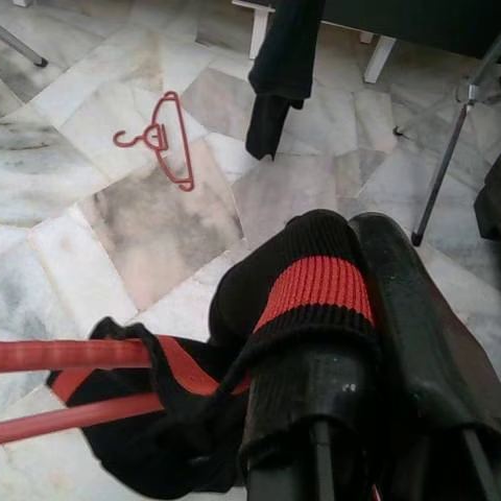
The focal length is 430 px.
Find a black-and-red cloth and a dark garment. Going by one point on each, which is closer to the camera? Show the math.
Black-and-red cloth: pixel (313, 249), depth ≈ 7.3 cm
Dark garment: pixel (281, 75), depth ≈ 68.2 cm
Depths: 7.3 < 68.2
Closer: black-and-red cloth
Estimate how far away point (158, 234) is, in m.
0.920
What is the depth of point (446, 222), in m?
1.091
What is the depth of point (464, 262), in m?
1.030
